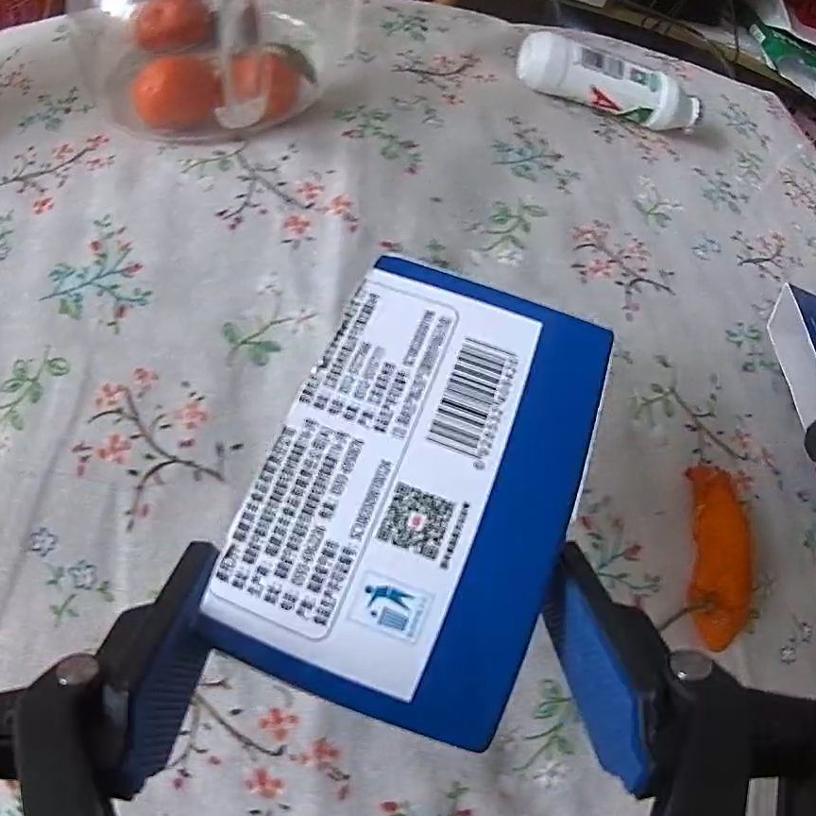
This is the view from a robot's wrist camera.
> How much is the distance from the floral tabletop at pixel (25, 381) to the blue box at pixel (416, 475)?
16.0 cm
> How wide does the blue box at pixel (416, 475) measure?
5.4 cm
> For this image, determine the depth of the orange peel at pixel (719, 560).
17.5 cm
